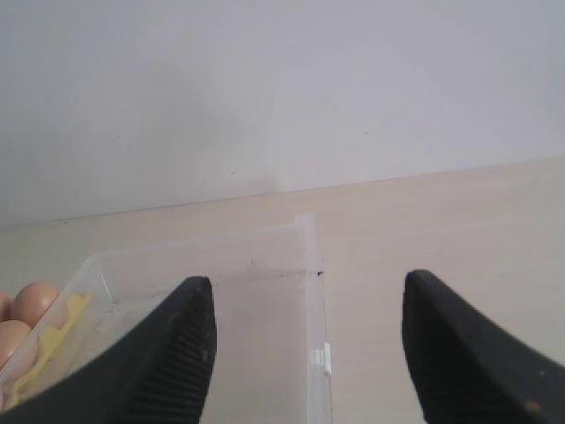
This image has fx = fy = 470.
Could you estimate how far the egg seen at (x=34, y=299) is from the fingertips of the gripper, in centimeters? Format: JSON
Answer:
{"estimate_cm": 38.4}
